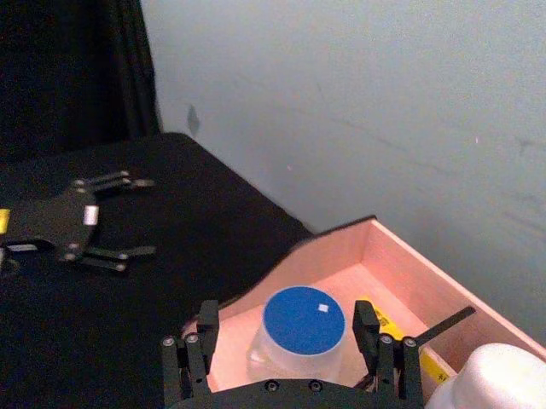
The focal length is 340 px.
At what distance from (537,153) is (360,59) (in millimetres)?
184

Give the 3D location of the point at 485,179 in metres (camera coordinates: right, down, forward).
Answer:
(0.181, -0.021, 0.282)

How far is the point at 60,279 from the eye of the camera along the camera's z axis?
414 millimetres

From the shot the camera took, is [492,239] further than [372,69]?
No

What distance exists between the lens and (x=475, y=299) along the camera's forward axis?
0.763 feet

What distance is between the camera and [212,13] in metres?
0.55

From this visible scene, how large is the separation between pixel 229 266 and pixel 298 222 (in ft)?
0.45

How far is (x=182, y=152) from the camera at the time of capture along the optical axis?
0.72m

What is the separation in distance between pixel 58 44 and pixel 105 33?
0.340ft

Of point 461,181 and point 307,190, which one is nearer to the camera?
point 461,181

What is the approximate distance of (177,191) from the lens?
0.59 m

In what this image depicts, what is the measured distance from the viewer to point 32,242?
0.28 m

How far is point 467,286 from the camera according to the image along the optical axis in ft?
1.07

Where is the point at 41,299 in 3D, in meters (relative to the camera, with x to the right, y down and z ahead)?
(-0.268, 0.111, 0.388)

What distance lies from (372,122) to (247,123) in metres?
0.26

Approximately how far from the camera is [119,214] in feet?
1.75

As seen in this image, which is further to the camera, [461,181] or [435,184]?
[435,184]
